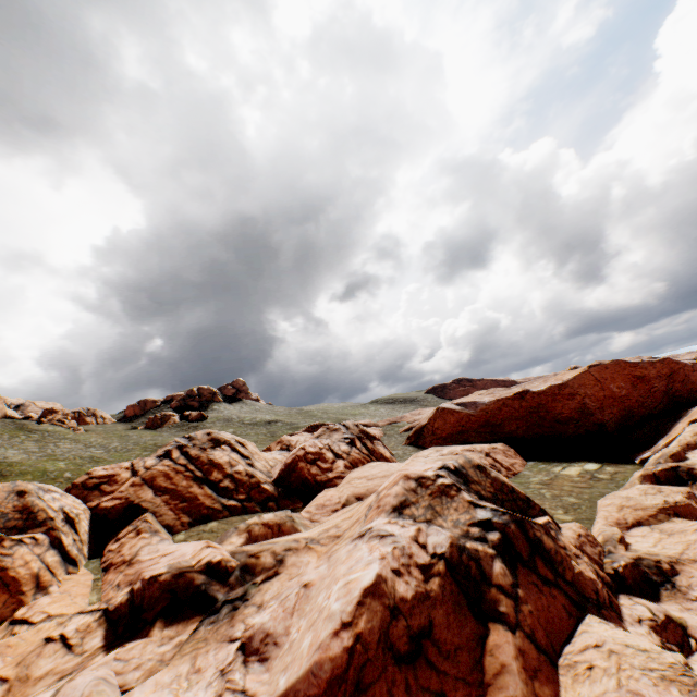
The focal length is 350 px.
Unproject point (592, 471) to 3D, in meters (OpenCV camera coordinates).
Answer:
(23.15, 11.60, 33.00)

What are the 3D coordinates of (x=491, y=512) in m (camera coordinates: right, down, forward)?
(5.88, 6.73, 14.30)

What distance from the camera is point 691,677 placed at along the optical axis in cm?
852

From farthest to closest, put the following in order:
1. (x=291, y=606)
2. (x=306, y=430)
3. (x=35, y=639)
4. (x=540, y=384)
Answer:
(x=306, y=430)
(x=540, y=384)
(x=35, y=639)
(x=291, y=606)

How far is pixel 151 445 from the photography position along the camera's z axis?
57094 millimetres

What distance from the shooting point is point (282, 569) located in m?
16.7

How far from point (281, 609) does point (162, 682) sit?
4.43 m

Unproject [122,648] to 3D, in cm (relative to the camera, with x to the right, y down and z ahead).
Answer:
(-902, 1197, 1391)

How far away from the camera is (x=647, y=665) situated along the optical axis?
354 inches

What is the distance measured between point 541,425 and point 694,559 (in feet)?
103

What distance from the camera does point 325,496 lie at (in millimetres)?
29078

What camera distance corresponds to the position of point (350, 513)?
20.6 meters

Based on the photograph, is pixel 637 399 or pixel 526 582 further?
pixel 637 399

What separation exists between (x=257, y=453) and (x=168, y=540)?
15.2 m

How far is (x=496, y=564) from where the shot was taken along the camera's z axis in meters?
12.2

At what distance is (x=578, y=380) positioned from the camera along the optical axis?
4347 cm

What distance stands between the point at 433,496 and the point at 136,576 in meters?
16.8

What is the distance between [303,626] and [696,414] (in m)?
40.2

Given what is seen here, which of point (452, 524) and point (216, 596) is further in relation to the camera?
point (216, 596)

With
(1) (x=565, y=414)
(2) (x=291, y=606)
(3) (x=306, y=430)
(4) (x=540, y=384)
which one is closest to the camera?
(2) (x=291, y=606)

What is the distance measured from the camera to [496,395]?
53906 mm

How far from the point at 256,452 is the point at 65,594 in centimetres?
2050
